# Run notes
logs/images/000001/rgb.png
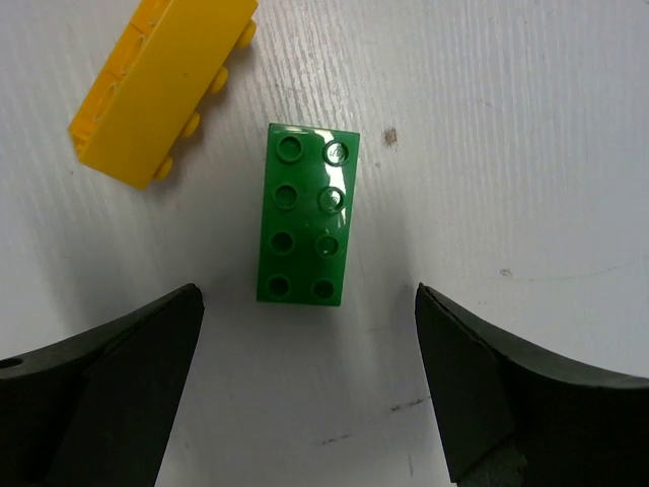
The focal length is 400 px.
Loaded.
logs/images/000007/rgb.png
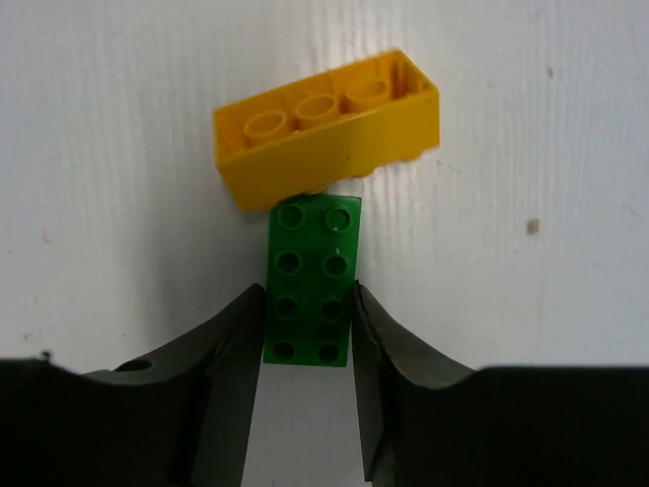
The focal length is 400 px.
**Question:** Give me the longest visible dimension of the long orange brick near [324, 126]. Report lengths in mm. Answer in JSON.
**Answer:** {"result_mm": 64}

